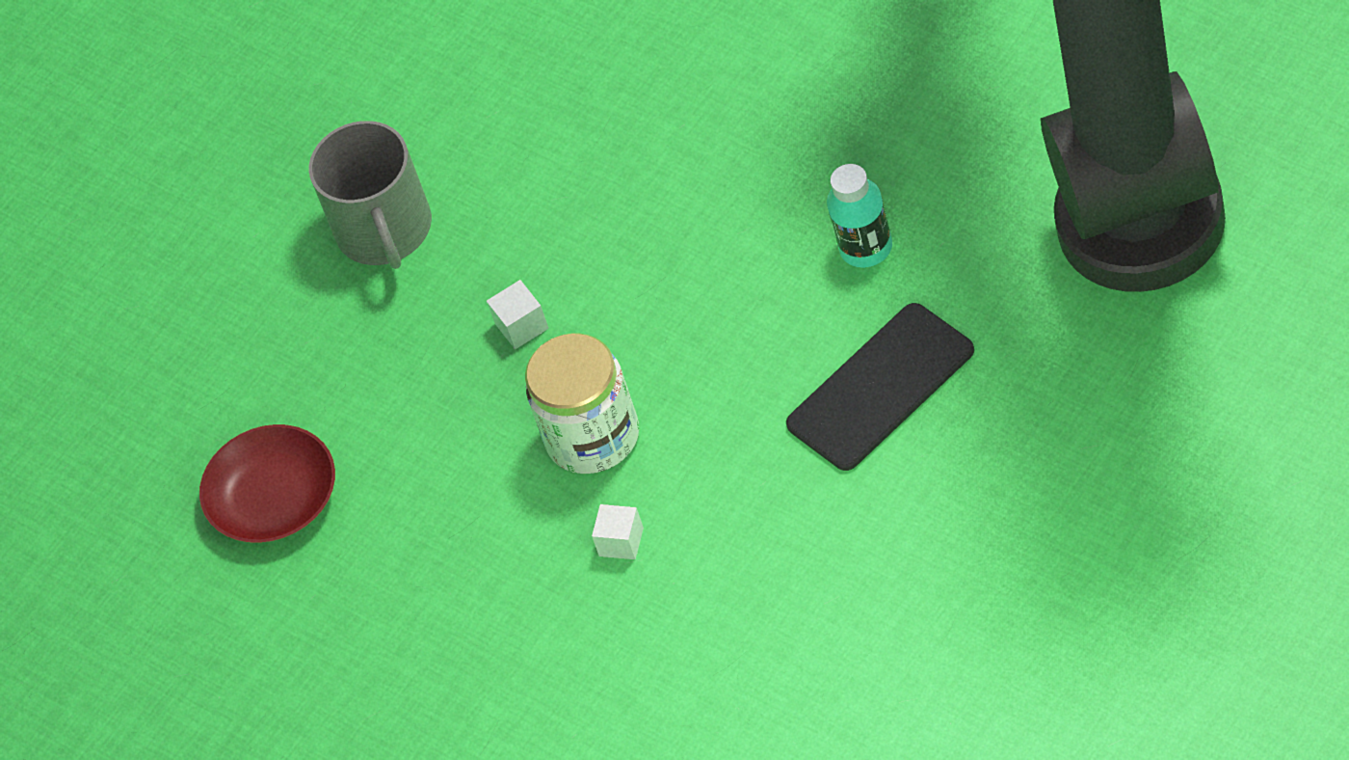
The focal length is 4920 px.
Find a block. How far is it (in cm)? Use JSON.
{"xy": [517, 314], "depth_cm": 413.3}
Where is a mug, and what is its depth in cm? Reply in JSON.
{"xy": [370, 193], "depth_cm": 427.3}
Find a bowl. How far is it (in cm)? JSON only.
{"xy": [267, 483], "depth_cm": 412.0}
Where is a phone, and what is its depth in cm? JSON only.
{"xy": [880, 386], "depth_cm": 405.7}
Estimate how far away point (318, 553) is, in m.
4.076
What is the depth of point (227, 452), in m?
4.130
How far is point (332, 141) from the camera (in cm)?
421.0
